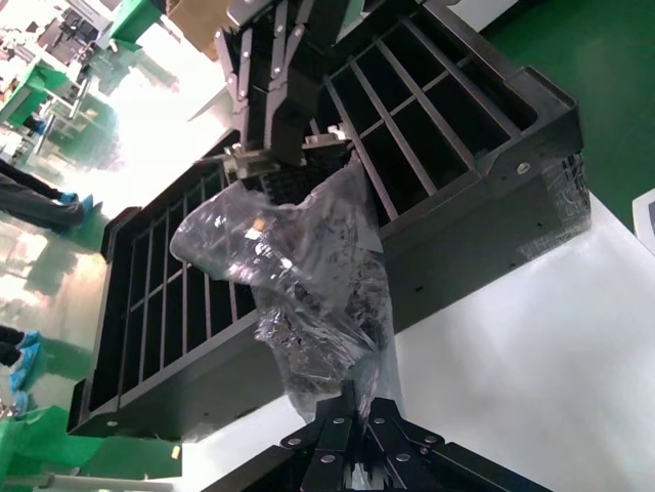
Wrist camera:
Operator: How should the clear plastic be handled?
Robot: Grip it gently to avoid tearing.
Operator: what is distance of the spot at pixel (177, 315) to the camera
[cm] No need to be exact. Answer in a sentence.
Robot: The camera is 50 centimetres from the spot at pixel (177, 315).
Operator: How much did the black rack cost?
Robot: Can't tell from the photo.
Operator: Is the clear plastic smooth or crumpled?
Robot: The clear plastic is crumpled.
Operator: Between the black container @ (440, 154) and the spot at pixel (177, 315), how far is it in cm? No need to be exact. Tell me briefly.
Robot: approx 36 centimetres
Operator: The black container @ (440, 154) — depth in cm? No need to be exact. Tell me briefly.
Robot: 40 centimetres or so.
